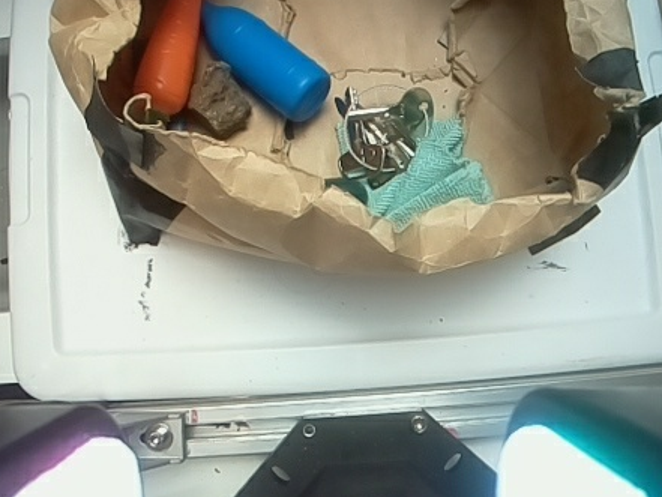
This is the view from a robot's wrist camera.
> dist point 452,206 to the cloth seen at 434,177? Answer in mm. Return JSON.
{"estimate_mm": 84}
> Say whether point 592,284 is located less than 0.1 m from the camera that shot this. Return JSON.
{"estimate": false}
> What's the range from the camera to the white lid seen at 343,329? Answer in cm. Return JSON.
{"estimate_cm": 28.9}
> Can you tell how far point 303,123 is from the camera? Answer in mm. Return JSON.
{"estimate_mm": 304}
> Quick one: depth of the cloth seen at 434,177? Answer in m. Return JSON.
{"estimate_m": 0.275}
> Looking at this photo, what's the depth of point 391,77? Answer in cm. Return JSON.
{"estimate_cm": 30.8}
